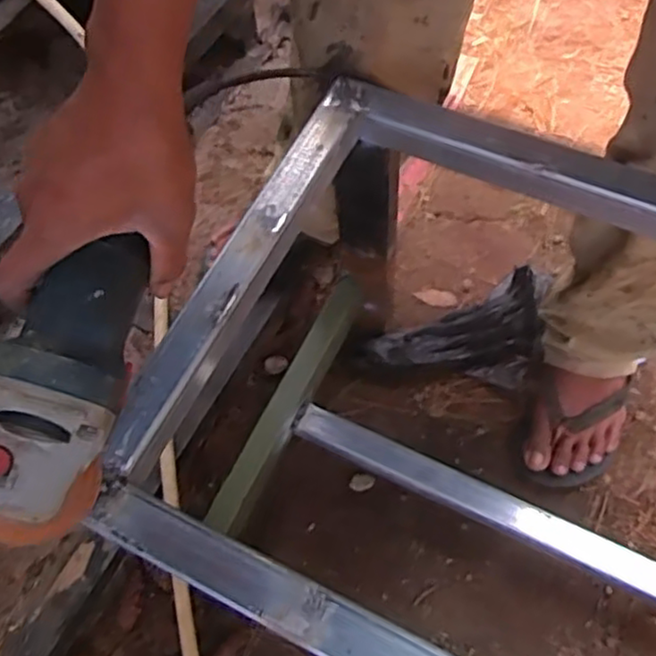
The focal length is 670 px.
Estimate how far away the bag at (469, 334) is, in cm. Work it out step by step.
Endpoints: (370, 363), (548, 275)
True span: about 25.6 cm
Apparent span = sqrt((548 - 370)^2 + (363 - 275)^2) = 199 px
Distance = focal length * true span / apparent span = 670 * 25.6 / 199 = 86.2 cm
